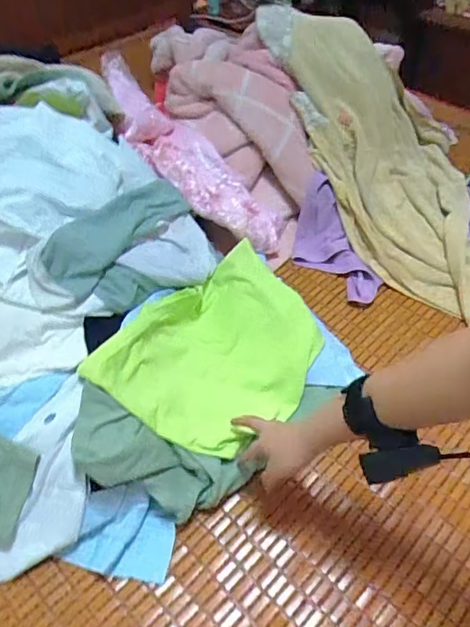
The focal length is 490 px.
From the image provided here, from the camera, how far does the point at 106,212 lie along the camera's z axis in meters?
0.747

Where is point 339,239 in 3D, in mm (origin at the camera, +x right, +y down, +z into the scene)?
(204, -144, 963)

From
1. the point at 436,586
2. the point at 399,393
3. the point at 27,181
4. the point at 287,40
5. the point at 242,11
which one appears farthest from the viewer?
the point at 242,11

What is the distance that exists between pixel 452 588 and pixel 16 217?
30.55 inches

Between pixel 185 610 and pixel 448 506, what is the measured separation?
0.365 metres

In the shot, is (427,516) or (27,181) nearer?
(427,516)

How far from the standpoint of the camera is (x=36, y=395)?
0.640 metres

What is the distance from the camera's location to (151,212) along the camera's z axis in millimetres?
811

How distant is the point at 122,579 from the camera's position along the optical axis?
606mm

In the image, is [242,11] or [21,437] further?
[242,11]

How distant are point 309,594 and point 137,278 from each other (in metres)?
0.486

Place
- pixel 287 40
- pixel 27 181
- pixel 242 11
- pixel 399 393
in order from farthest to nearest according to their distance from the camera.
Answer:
pixel 242 11 > pixel 287 40 > pixel 27 181 > pixel 399 393

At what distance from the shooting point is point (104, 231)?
2.437 ft

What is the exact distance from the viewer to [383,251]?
94.4 cm

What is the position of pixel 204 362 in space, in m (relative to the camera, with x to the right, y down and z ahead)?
(-0.046, 0.075, 0.750)

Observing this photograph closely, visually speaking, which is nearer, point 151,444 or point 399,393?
point 399,393

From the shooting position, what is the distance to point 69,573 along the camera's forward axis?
24.01 inches

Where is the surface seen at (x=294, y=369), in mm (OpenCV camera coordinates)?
(90, 86, 751)

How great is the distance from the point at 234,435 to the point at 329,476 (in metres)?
0.149

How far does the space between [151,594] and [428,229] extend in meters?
0.804

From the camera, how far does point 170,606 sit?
59.4cm

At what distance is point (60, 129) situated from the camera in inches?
30.50

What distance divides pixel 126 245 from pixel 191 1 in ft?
5.752
